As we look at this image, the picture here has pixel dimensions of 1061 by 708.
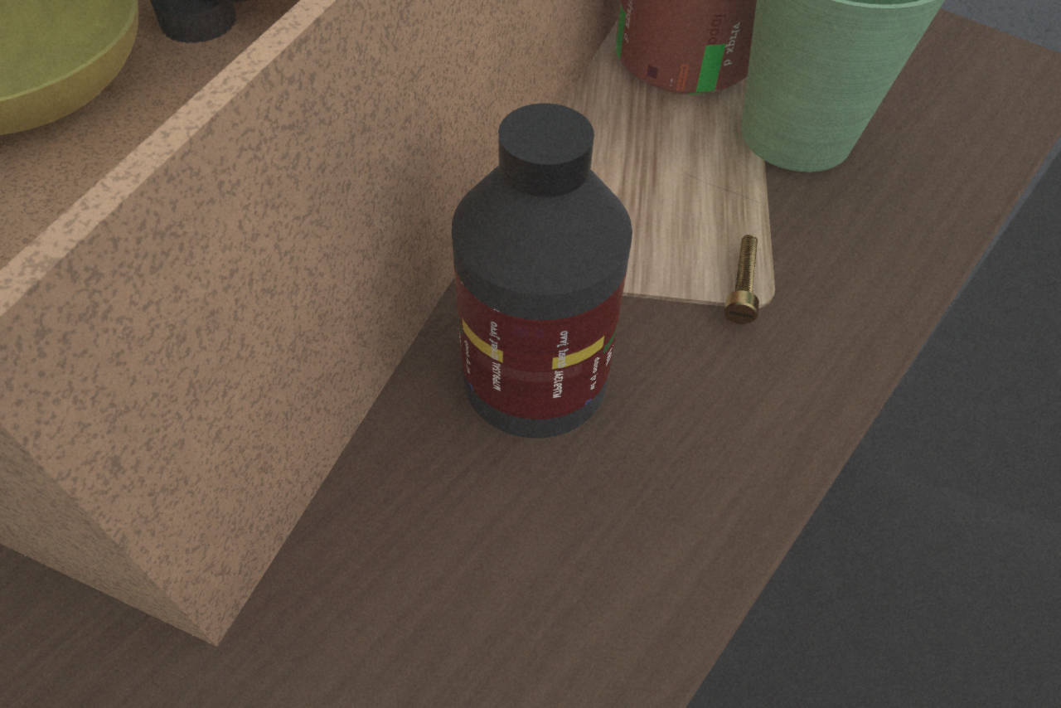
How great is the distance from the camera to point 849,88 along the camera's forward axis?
0.387 meters

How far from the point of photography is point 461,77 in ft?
1.053

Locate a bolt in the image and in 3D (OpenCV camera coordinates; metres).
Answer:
(743, 298), at (0.096, -0.025, 0.363)

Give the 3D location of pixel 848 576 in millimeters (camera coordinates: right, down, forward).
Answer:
(457, 320, 1150)

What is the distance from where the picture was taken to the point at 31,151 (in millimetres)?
434

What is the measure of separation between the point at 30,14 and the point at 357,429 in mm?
365

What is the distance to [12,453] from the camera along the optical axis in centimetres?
17.9

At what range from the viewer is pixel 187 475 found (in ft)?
0.759

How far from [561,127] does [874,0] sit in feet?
0.864

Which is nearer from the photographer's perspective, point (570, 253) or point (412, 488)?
point (570, 253)

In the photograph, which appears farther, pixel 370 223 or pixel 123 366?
pixel 370 223

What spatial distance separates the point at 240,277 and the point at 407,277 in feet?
0.380

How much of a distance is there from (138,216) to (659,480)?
0.219m

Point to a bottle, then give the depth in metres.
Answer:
[540, 276], 0.261 metres

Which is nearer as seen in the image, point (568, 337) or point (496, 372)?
point (568, 337)

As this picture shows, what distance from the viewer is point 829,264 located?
401 millimetres

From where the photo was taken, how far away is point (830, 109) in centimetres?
39.9

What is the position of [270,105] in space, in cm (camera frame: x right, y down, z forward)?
(-6.9, -6.6, 21.2)

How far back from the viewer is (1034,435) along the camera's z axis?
129.9 centimetres
